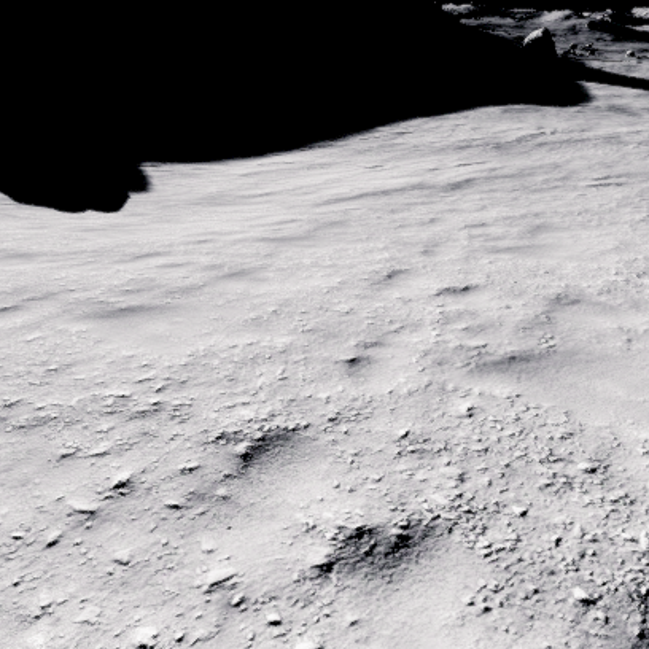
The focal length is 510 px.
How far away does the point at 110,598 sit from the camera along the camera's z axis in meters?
2.37

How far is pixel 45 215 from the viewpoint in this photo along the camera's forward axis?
1244 cm

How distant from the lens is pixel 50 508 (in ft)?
9.41

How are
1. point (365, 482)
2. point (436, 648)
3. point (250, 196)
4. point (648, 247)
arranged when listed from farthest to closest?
point (250, 196), point (648, 247), point (365, 482), point (436, 648)

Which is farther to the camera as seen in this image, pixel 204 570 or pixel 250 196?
pixel 250 196

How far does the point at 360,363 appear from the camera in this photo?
451 centimetres

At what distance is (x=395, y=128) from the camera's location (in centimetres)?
2805

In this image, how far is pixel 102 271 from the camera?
733 centimetres

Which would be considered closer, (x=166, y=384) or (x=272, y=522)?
(x=272, y=522)

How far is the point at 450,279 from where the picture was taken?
263 inches

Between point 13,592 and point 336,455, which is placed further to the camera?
point 336,455

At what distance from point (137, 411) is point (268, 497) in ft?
4.49

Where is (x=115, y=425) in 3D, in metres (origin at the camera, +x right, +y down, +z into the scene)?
(-1.43, 0.67, 3.60)

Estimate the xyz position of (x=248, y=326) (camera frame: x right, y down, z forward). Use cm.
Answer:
(-78, 0, 530)

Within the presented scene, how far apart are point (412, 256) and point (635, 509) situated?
5.47m

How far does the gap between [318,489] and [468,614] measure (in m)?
1.03

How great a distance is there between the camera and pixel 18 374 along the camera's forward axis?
434 cm

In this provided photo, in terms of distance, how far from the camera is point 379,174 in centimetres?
1758

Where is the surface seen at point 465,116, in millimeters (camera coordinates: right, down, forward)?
(8780, -12999, 30376)

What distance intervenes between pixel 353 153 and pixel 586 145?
382 inches

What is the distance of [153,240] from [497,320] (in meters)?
6.89

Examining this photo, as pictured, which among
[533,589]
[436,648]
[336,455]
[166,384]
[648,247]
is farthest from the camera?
[648,247]

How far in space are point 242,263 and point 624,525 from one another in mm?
5955
